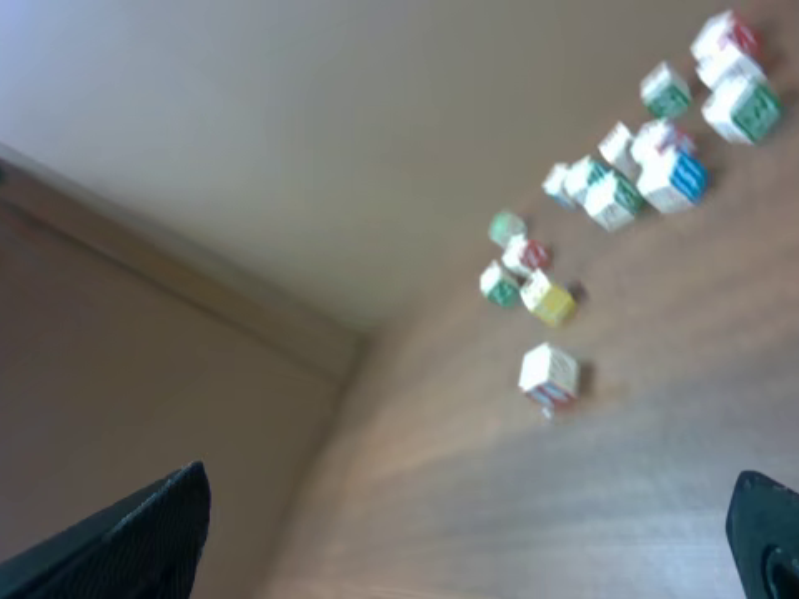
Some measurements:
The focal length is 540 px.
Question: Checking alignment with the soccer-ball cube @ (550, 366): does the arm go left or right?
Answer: right

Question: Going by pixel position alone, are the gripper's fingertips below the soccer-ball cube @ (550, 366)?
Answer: yes

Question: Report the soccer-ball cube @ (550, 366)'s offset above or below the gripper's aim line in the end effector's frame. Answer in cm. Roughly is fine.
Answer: down 13 centimetres

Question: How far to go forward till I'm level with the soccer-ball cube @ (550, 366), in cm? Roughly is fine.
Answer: 26 centimetres

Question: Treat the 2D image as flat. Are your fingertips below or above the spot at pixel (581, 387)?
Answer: below

